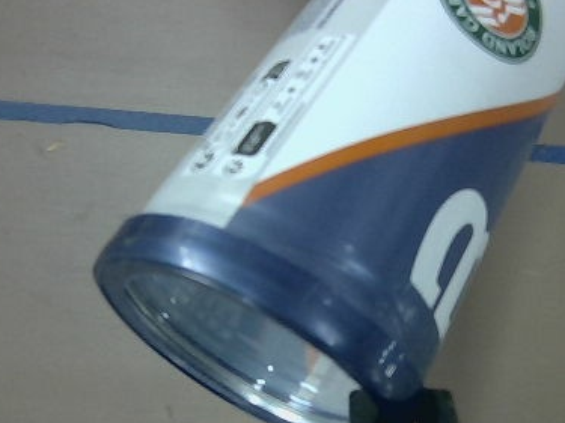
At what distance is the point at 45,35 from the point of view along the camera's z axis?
351 mm

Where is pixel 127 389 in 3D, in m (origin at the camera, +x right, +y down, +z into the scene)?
(-0.096, 0.111, 0.443)

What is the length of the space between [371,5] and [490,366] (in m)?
0.313

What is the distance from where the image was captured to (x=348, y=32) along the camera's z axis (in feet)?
0.512

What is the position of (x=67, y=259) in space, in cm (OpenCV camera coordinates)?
(-11.9, 2.7, 40.4)

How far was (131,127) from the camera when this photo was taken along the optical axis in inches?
14.49

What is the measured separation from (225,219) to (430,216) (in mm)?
41

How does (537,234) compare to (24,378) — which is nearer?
(537,234)

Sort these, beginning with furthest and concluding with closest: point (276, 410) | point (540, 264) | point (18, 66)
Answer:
point (540, 264) > point (18, 66) > point (276, 410)

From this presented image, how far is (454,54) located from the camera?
0.152 m

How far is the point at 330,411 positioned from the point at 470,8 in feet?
0.338

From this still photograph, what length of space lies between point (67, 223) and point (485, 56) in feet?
0.958

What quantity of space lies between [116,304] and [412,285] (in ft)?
0.233

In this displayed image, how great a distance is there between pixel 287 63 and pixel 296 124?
2.3 cm

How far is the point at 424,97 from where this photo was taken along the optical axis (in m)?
0.146

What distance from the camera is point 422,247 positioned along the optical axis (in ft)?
0.451

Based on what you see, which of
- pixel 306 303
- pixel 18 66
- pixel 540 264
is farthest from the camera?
pixel 540 264

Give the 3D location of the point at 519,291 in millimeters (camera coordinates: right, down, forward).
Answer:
(136, 46, 394)

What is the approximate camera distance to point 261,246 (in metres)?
0.126

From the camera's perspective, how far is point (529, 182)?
36.6cm

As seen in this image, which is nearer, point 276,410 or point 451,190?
point 451,190

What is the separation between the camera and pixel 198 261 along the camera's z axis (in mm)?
127

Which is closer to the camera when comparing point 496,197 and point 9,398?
point 496,197
